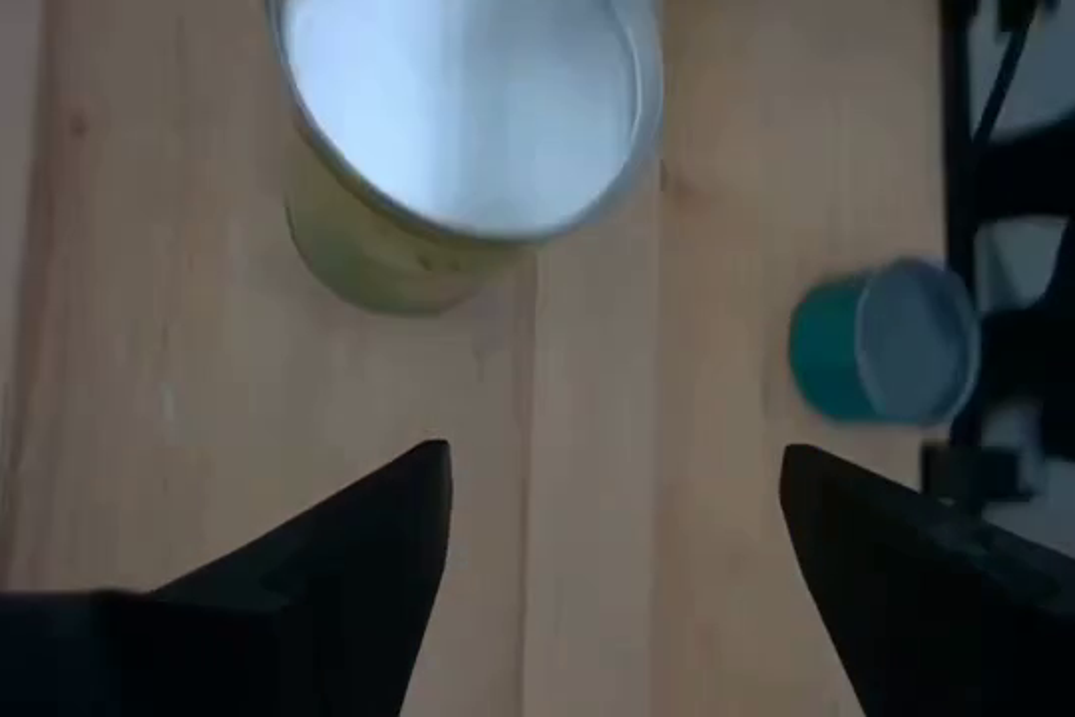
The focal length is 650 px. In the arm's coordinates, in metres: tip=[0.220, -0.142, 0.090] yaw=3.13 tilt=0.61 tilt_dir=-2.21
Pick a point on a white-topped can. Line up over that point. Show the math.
White-topped can: at (460, 130)
Going straight down, the gripper lands at: (480, 465)
Gap right in the image ≈ -0.030 m
Gap up in the image ≈ 0.059 m
Image right, in the arm's axes = (cos(yaw), sin(yaw)) = (cos(3.13), sin(3.13)) = (-1.000, 0.012)
Image up, in the arm's axes = (-sin(yaw), cos(yaw)) = (-0.012, -1.000)
Move = gap right × image right + gap up × image up = -0.030 × (-1.000, 0.012) + 0.059 × (-0.012, -1.000) = (0.029, -0.059) m
New position = tip + move = (0.220, -0.142) + (0.029, -0.059) = (0.249, -0.201) m
Length of the move = √(0.029² + (-0.059)²) = 0.066 m
Lined up before the move (within 0.02 m)? 0.066 ≥ 0.02, so no
